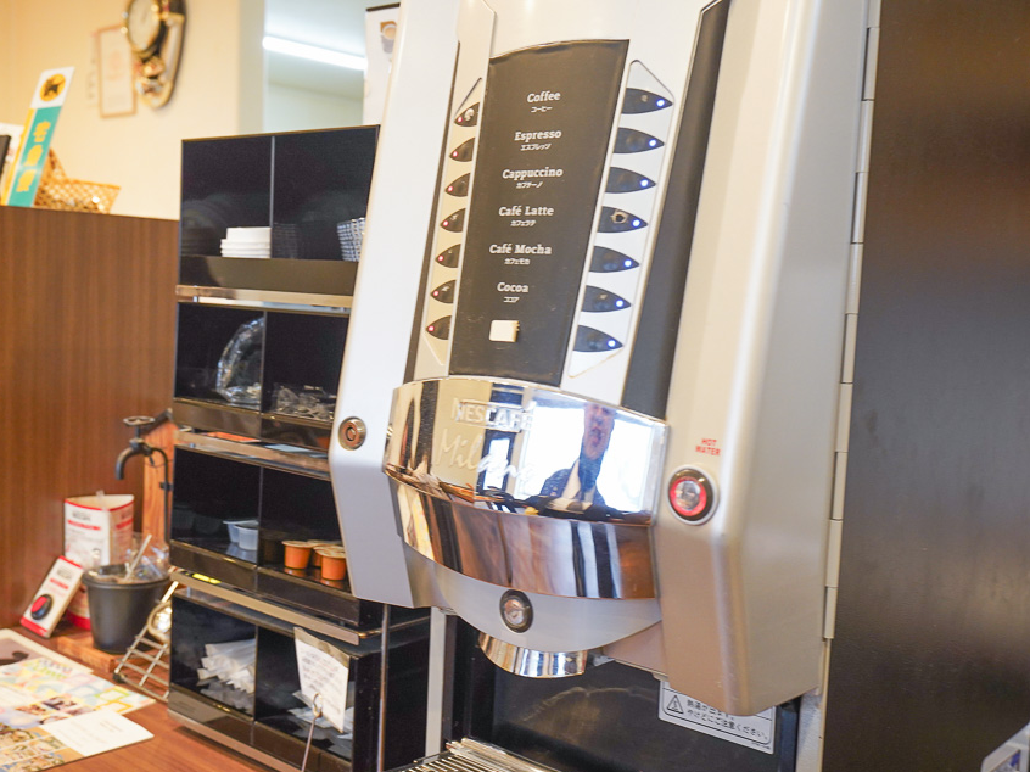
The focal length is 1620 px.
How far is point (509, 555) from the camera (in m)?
1.389
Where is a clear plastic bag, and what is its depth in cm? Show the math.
Location: (242, 364)
Edges: (234, 403), (253, 318)
Apparent size = sqrt((253 - 234)^2 + (403 - 318)^2) = 87 px
Real size ≈ 11.0 cm
Distance = focal length * real size / apparent size = 1620 * 11.0 / 87 = 204.8 cm
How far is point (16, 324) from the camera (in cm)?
233.2
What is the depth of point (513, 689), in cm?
162.5
